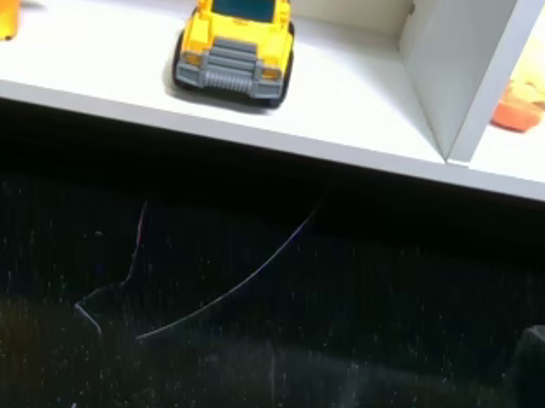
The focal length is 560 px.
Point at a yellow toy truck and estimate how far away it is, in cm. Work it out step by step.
Location: (234, 49)
Endpoints: (195, 10), (293, 31)
Size in pixels = sqrt((293 - 195)^2 + (31 - 10)^2) = 100 px
Physical size: about 5.2 cm
Depth = focal length * physical size / size in pixels = 560 * 5.2 / 100 = 29.1 cm
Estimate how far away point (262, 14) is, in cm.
28.7
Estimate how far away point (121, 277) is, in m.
0.32
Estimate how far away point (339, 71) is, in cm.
37.3
